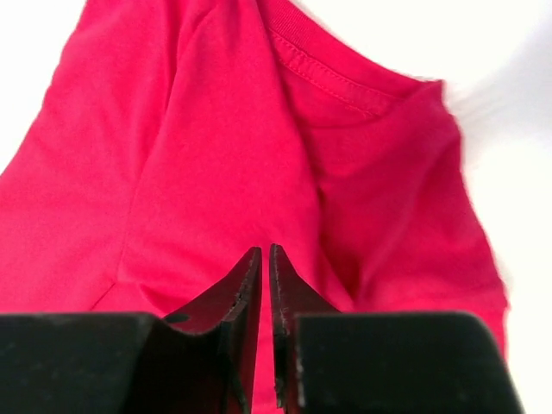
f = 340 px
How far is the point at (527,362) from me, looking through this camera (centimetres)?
3.1 cm
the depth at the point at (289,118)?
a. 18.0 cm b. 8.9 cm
a
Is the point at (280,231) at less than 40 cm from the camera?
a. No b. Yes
b
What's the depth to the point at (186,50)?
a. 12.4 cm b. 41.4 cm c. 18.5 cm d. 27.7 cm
c
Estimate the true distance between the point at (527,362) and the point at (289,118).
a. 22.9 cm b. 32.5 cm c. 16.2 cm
c
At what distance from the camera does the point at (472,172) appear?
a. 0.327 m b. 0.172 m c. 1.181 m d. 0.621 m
b
